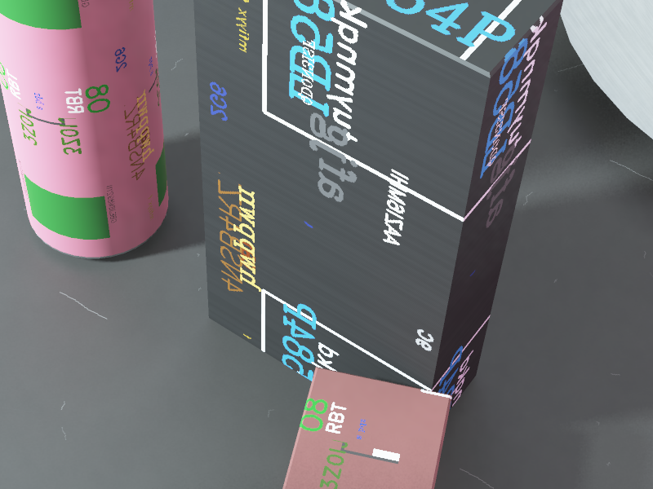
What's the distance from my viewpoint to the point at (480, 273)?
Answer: ~40.6 centimetres
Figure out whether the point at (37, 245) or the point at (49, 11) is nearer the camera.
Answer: The point at (49, 11)
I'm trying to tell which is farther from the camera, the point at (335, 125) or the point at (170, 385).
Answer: The point at (170, 385)
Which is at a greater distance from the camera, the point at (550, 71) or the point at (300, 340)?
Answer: The point at (550, 71)
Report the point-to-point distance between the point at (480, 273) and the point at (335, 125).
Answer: ~7.2 centimetres
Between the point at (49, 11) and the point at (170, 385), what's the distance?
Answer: ~13.9 centimetres
